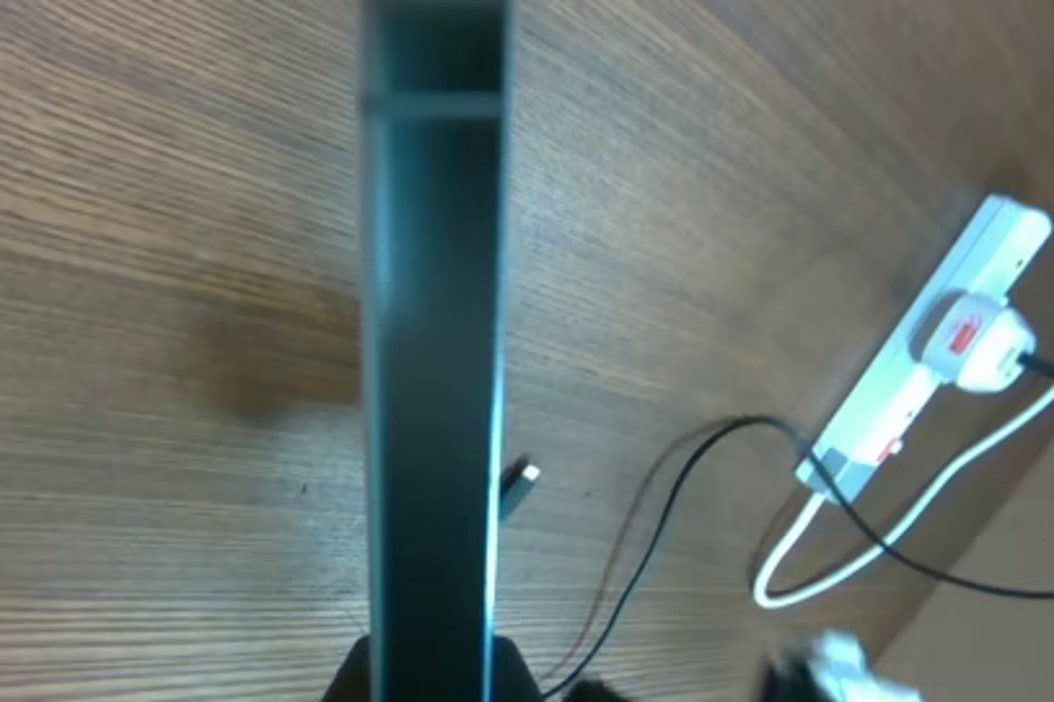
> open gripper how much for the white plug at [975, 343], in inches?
Something like 2.4 inches.
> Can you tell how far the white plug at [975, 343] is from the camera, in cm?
I'd say 46.4 centimetres.
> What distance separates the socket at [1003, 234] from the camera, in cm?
About 47.9 centimetres.
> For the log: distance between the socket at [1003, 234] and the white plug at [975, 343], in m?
Just about 0.071 metres.
